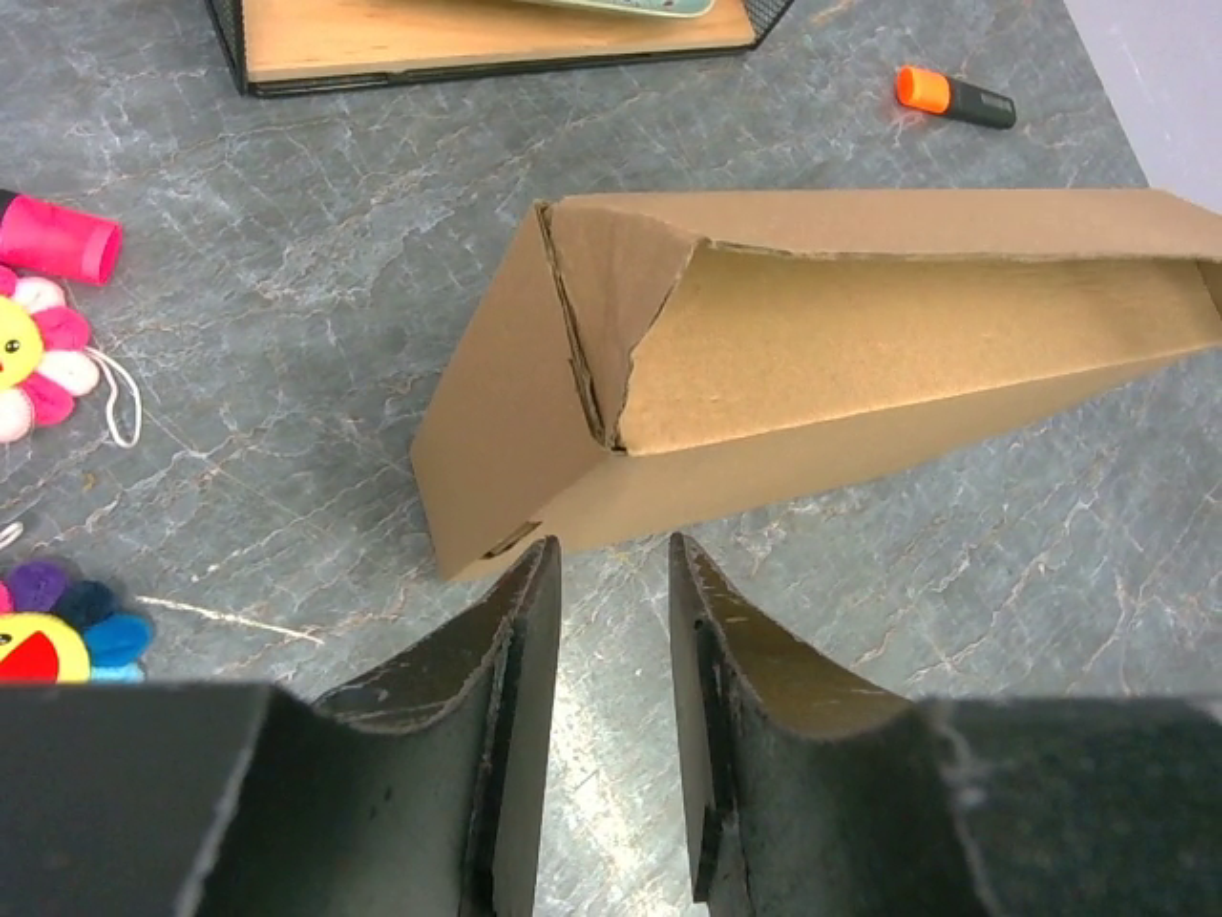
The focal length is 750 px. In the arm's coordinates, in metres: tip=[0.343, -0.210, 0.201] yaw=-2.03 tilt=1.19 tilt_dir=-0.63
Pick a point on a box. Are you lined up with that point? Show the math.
Box: pixel (673, 362)
Where the gripper would land if lowered straight down: (450, 618)
Gap right in the picture: about 0.012 m
Gap up in the picture: about 0.043 m
Picture right, in the arm's axes = (cos(yaw), sin(yaw)) = (cos(-2.03), sin(-2.03)) = (-0.443, -0.896)
Picture up, in the arm's axes = (-sin(yaw), cos(yaw)) = (0.896, -0.443)
Move = gap right * picture right + gap up * picture up = 0.012 * (-0.443, -0.896) + 0.043 * (0.896, -0.443) = (0.033, -0.030) m
Goal = tip + move = (0.343, -0.210) + (0.033, -0.030) = (0.376, -0.240) m
Distance to move = sqrt(0.033^2 + (-0.030)^2) = 0.045 m
Lined up (within 0.02 m)? 0.045 >= 0.02, so no
